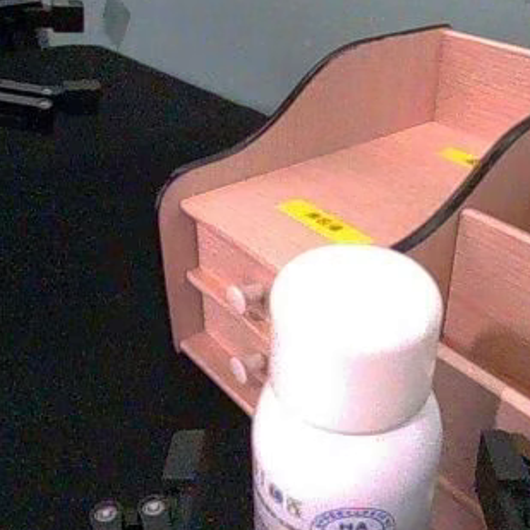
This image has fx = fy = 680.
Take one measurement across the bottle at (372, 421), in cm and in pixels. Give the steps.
Real size ≈ 4.2 cm
Endpoints: (254, 421), (439, 421)
Size in the image = 439 - 254 = 185 px
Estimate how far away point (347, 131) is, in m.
0.358
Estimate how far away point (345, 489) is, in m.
0.137
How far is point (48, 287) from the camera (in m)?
0.392
